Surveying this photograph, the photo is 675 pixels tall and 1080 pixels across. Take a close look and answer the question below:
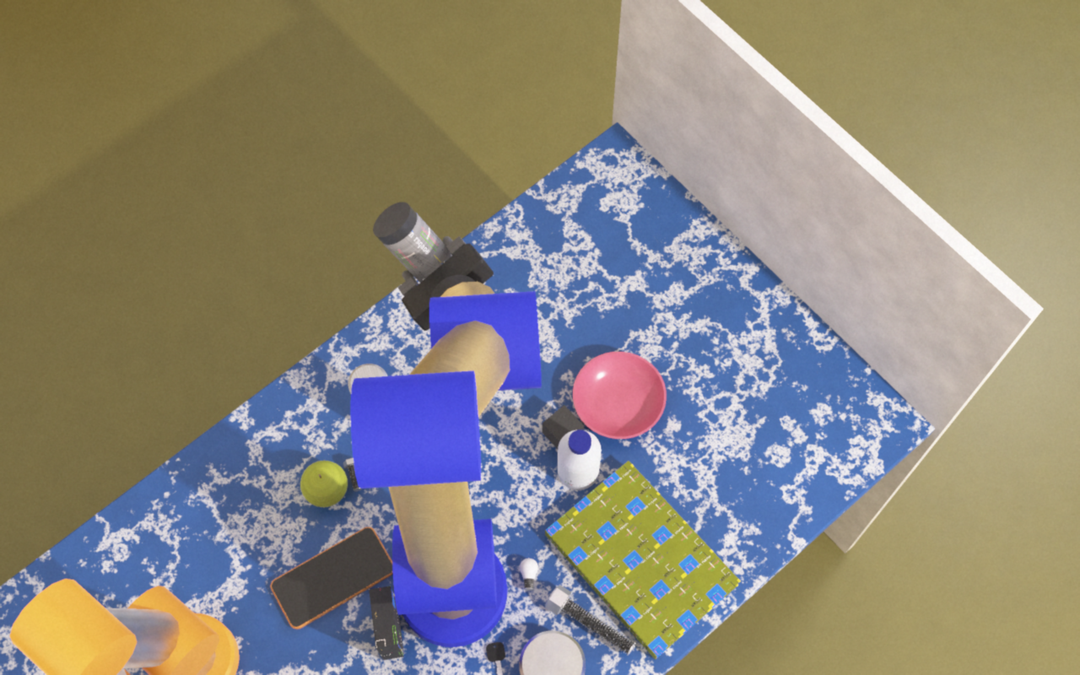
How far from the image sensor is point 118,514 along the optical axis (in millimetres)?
1841

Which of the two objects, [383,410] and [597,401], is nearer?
[383,410]

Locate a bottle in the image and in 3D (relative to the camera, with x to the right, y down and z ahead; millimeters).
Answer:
[579, 459], at (51, 159, 1760)

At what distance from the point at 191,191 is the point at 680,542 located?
146.9cm

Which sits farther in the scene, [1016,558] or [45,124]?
[45,124]

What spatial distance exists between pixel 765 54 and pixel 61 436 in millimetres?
1651

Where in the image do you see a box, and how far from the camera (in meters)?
[386,623], 1.693 meters

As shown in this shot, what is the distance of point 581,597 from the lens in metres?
1.791

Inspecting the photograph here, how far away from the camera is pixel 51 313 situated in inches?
105.94

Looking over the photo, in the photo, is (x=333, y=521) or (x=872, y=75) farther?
(x=872, y=75)

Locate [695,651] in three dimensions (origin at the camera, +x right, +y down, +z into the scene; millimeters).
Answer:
(278, 561, 2418)

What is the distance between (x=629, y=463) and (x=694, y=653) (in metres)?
0.715

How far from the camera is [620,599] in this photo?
176.6 cm

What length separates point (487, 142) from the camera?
9.325 feet

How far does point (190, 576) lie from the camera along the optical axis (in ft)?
5.924

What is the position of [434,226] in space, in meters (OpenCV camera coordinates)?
(-0.216, -0.227, 2.763)

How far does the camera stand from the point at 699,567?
1782 mm

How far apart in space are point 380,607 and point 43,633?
45.1 cm

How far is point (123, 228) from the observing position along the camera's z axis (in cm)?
276.6
